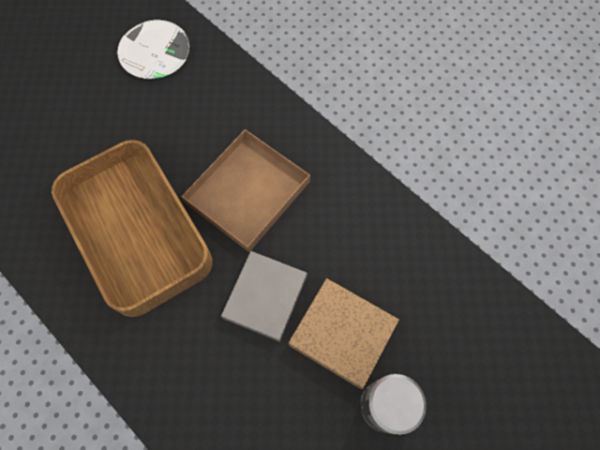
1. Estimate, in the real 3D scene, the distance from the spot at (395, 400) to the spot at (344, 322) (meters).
0.152
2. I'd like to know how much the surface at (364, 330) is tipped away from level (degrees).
0
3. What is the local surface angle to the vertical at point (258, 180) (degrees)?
90
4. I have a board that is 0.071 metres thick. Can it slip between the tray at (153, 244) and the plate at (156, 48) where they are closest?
yep
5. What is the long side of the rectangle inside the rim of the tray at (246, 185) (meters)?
0.161
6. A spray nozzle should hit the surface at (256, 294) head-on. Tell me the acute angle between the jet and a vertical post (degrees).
0
